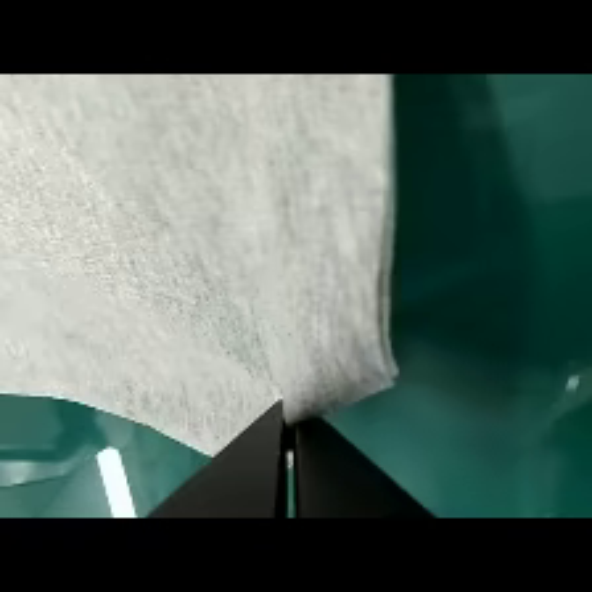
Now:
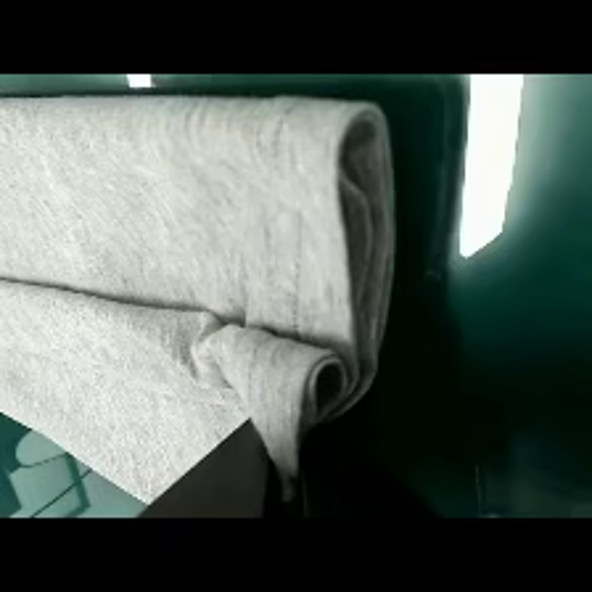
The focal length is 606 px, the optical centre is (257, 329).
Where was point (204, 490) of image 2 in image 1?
on the gripper
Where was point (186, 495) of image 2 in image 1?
on the gripper
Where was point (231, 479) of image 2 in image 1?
on the gripper
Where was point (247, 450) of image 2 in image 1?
on the gripper
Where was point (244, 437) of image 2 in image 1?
on the gripper
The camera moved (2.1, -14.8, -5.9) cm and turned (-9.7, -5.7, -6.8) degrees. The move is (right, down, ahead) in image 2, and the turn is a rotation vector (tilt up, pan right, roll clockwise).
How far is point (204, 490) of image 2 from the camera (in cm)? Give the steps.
Match in image 1: it moves with the camera, so can't triangulate
Estimated depth ≈ 11.3 cm
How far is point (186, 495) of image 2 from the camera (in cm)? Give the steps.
Match in image 1: it moves with the camera, so can't triangulate
Estimated depth ≈ 11.1 cm
